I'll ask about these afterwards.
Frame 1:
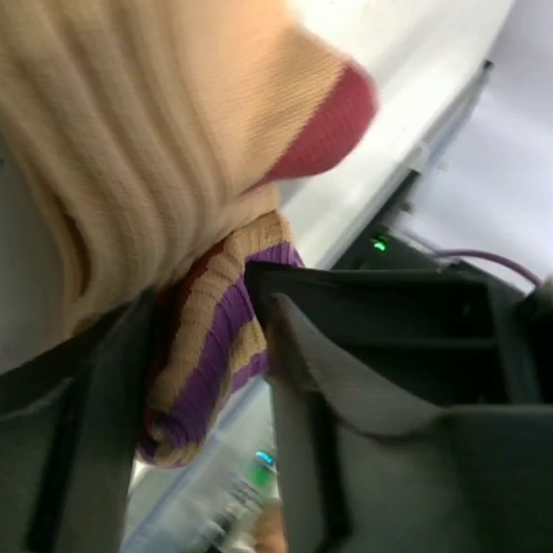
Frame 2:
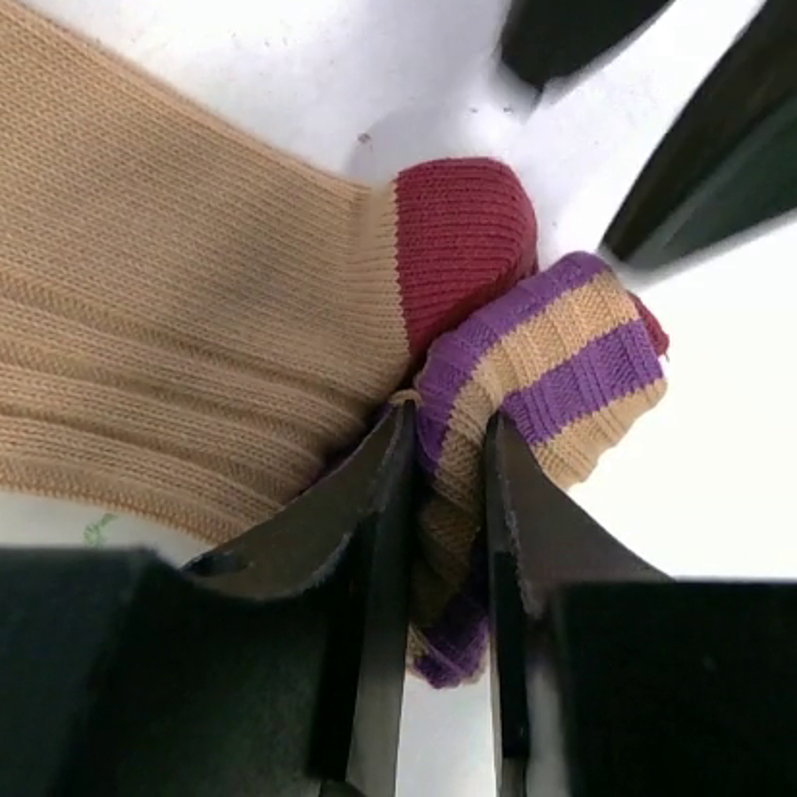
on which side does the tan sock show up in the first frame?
left
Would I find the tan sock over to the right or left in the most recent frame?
left
